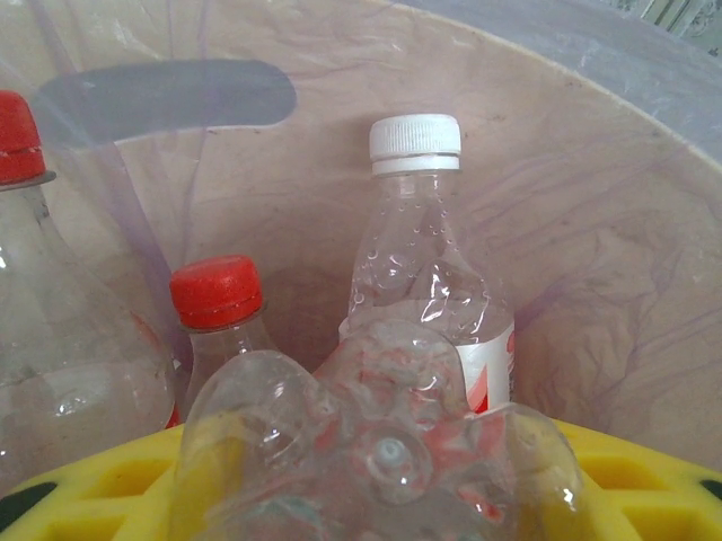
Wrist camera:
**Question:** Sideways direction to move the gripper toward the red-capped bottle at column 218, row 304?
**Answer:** left

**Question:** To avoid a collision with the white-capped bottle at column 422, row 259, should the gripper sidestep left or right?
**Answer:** left

